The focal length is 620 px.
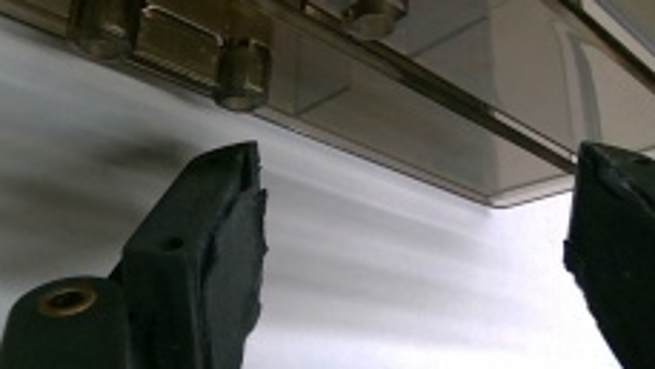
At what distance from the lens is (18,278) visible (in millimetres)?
100

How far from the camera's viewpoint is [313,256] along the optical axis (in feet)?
0.455

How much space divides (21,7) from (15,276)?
1.73 inches

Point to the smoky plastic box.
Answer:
(413, 15)

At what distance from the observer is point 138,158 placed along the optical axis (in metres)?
0.117

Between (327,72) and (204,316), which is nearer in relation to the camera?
(204,316)

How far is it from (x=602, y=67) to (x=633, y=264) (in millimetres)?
44

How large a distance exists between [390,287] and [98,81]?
3.18 inches

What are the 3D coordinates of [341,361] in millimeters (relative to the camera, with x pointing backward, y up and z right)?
(-137, -39, 3)

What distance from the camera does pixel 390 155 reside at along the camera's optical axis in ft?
0.508

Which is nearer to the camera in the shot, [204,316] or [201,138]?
[204,316]

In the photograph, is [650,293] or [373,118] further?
[373,118]

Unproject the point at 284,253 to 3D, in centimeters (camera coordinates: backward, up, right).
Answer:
(-13.4, -1.5, -0.9)

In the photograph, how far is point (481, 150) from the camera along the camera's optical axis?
15.1 cm

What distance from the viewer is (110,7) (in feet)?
0.316

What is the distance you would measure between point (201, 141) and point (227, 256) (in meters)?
0.051

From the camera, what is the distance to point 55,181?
4.22 inches

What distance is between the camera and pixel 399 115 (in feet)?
0.445
